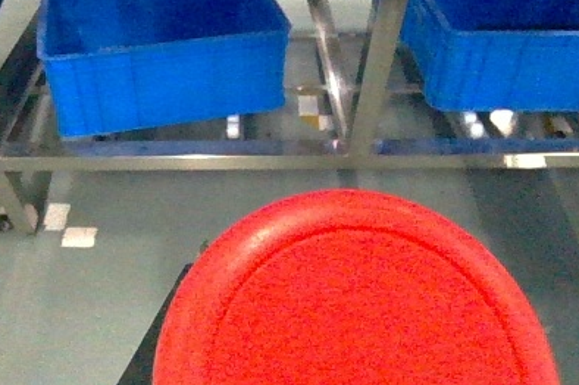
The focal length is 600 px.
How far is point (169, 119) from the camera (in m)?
1.079
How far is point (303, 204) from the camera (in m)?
0.066
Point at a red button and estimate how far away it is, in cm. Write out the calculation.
Pixel: (357, 354)
Opposite edges: (159, 341), (547, 341)
Apparent size = 547 − 159 = 388 px
Actual size ≈ 4.2 cm
Distance from the camera = focal length × actual size / apparent size = 600 × 4.2 / 388 = 6.5 cm
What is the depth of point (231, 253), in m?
0.065
